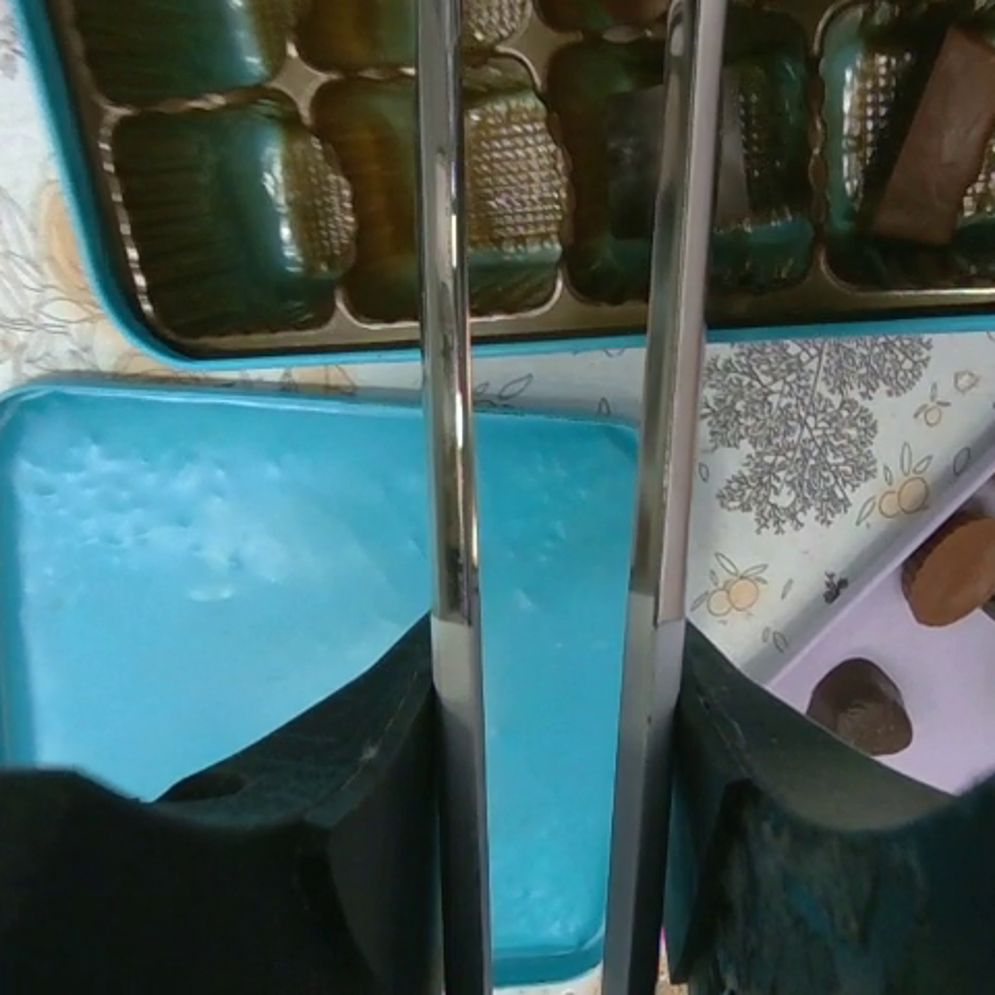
**Where, left or right, would the lilac tray at column 952, row 662 be in a top-bottom flipped copy of the picture?**
right

**After a vertical cut through the gripper's center, which piece, right or left, should I keep to hold on to the chocolate at column 855, row 709?**
right

**Which of the image's two halves, left or right, should you print if you want the part of the lilac tray at column 952, row 662 in the print?**
right

